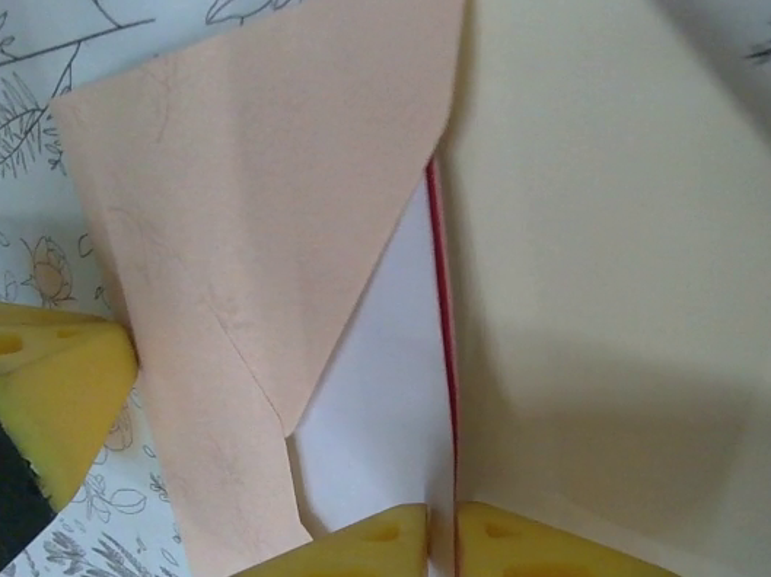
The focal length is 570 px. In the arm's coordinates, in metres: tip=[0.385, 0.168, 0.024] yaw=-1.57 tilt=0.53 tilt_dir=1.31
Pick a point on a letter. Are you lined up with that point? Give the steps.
Letter: at (394, 359)
Where the gripper would land: (470, 495)
Offset right in the picture ≈ -0.014 m
Offset up in the picture ≈ 0.024 m
Picture right, in the arm's axes = (cos(yaw), sin(yaw)) = (cos(-1.57), sin(-1.57)) = (0.001, -1.000)
Picture up, in the arm's axes = (-sin(yaw), cos(yaw)) = (1.000, 0.001)
Move = offset right × picture right + offset up × picture up = -0.014 × (0.001, -1.000) + 0.024 × (1.000, 0.001) = (0.024, 0.014) m
New position = tip + move = (0.385, 0.168) + (0.024, 0.014) = (0.409, 0.182) m
Length of the move = √(0.024² + 0.014²) = 0.028 m
Lined up (within 0.02 m)? 0.028 ≥ 0.02, so no
